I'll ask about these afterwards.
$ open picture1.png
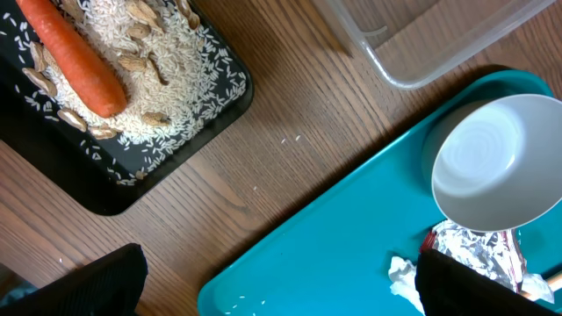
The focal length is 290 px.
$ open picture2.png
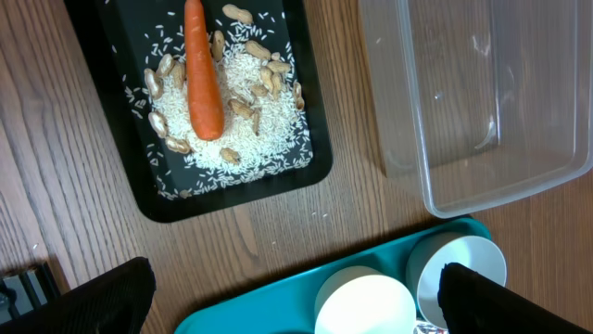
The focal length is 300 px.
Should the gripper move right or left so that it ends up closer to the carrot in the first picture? Left.
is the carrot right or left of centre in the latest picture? Left.
